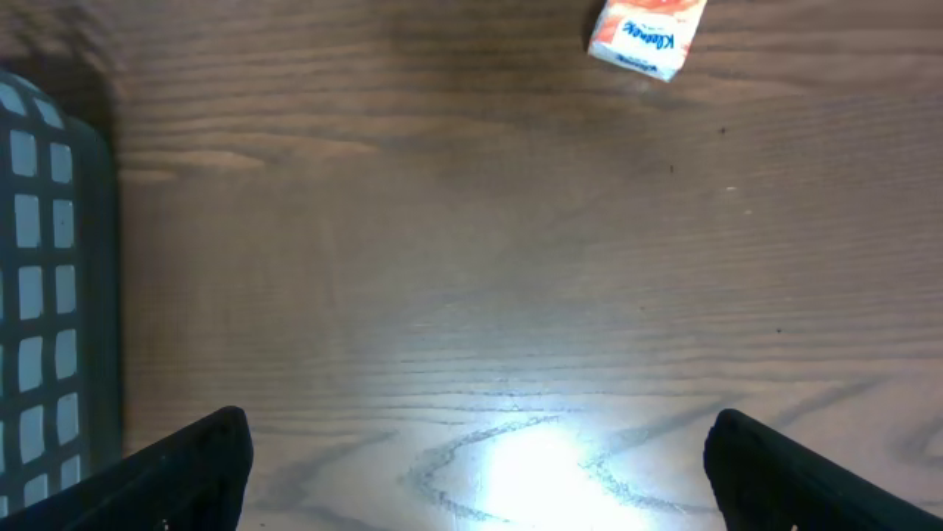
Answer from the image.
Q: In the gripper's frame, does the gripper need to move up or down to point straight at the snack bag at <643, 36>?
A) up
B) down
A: A)
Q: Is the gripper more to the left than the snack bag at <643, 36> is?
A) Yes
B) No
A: A)
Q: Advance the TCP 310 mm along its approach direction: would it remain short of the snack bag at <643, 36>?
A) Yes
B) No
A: B)
